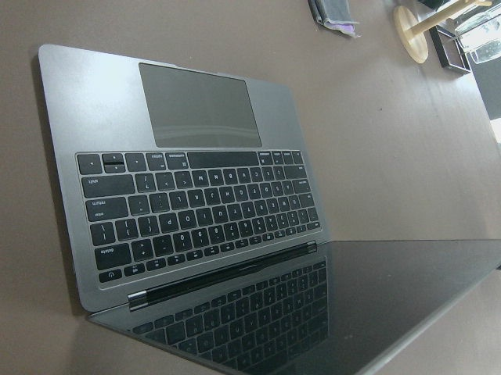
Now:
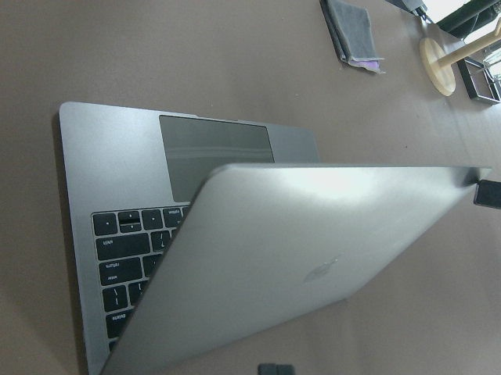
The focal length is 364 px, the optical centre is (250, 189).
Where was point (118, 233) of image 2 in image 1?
[103, 173]
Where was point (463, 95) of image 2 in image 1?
[436, 63]
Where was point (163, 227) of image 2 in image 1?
[147, 170]
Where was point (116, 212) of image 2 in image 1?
[99, 153]
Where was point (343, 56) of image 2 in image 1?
[319, 18]
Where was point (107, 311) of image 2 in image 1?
[95, 245]
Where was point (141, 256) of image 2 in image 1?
[126, 196]
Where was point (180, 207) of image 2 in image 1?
[163, 152]
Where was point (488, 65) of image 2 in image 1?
[459, 34]
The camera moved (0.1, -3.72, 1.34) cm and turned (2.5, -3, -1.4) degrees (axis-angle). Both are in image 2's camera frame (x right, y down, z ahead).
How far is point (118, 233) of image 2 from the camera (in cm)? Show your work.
Match in image 1: (103, 173)
Lens distortion: small
With the camera's turn undone = (103, 173) rotated by (-2.5, 3, 1.4) degrees = (125, 186)
Shift in y = 186 − 233 = -47 px
Pixels from centre = 186 − 189 = -3 px
Depth = (focal length × move down − pixels from centre × move ahead) / shift = (364 × (-3.72) − (-3) × 1.34) / (-47) = (-1354.08 − (-4.02)) / (-47) = -1350.06 / (-47) = 28.7 cm
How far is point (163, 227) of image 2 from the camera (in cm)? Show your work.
Match in image 1: (147, 170)
Lens distortion: small
With the camera's turn undone = (147, 170) rotated by (-2.5, 3, 1.4) degrees = (168, 184)
Shift in y = 184 − 227 = -43 px
Pixels from centre = 184 − 189 = -5 px
Depth = (focal length × move down − pixels from centre × move ahead) / shift = (364 × (-3.72) − (-5) × 1.34) / (-43) = (-1354.08 − (-6.7)) / (-43) = -1347.38 / (-43) = 31.3 cm
